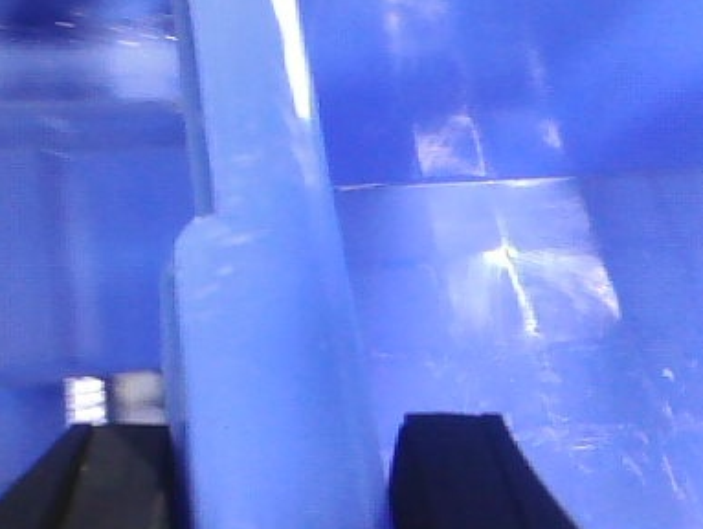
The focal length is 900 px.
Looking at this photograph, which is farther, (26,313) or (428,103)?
(26,313)

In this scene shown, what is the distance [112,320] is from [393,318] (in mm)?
163

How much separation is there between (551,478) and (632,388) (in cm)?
4.6

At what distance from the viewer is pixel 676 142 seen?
0.351m

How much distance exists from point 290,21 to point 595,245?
222 mm

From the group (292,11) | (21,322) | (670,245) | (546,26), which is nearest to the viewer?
(292,11)

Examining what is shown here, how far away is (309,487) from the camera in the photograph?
0.098 m

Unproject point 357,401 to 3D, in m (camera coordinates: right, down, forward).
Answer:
(0.001, 0.016, 0.107)

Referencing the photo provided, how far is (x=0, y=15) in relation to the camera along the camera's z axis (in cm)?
74.3

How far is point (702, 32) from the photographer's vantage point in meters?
0.300

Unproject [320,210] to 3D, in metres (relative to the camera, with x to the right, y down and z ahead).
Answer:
(-0.004, -0.007, 0.122)

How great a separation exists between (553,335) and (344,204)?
0.286ft

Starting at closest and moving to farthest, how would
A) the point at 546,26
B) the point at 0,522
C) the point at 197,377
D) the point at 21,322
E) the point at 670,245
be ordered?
1. the point at 0,522
2. the point at 197,377
3. the point at 546,26
4. the point at 670,245
5. the point at 21,322

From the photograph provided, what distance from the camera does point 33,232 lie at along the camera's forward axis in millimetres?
378

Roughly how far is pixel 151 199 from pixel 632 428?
20.0 cm

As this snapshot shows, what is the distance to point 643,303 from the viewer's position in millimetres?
328

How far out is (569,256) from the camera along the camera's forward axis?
1.096ft

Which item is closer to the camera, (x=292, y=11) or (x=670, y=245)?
(x=292, y=11)

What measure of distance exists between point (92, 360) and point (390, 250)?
7.14 inches

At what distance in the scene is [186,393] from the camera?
0.105 meters

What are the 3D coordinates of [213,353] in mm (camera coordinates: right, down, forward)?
(-16, 11, 108)

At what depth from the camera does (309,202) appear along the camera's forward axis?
12.1 cm

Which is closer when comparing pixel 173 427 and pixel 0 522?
pixel 0 522
